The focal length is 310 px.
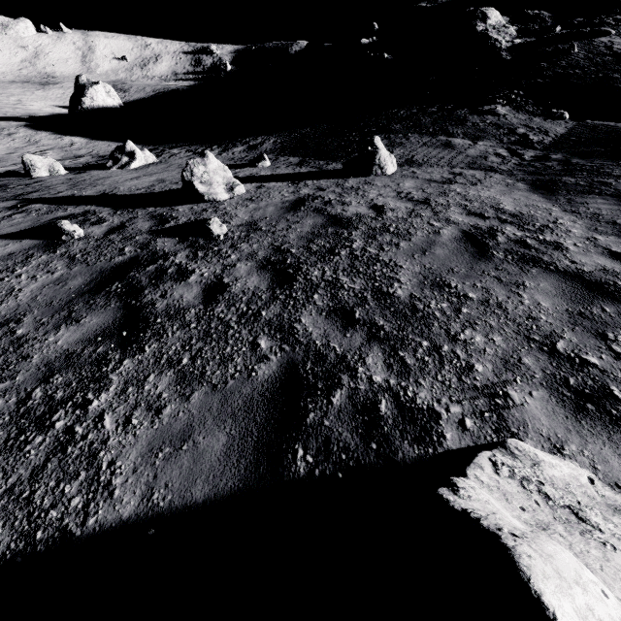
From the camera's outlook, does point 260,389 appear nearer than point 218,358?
Yes

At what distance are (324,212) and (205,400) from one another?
4.91 meters

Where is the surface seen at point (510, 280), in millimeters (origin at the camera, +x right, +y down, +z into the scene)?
(2622, -387, 4062)

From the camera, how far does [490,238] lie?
5133mm

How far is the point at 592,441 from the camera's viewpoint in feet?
7.65

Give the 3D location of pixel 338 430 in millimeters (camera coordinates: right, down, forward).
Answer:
(231, 1003, 2598)

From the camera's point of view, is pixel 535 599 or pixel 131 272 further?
pixel 131 272

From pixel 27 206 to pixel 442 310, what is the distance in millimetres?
11050

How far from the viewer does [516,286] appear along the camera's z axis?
3953 mm

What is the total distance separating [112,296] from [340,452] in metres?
4.06

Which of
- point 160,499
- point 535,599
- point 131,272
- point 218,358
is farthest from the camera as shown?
point 131,272

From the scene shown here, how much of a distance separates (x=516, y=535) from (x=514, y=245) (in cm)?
485

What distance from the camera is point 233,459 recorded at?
8.18 feet

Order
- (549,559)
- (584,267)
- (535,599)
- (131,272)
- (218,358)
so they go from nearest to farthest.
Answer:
(535,599)
(549,559)
(218,358)
(584,267)
(131,272)

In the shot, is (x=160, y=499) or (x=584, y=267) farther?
(x=584, y=267)

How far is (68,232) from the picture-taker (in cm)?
654

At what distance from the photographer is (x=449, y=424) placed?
2543 millimetres

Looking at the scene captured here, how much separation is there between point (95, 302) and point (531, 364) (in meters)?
5.48

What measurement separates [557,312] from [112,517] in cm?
464

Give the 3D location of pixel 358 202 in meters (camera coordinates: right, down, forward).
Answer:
(1.12, -2.53, 7.25)

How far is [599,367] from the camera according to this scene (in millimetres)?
2867

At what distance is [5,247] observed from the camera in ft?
20.6

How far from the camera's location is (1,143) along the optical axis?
22766 mm
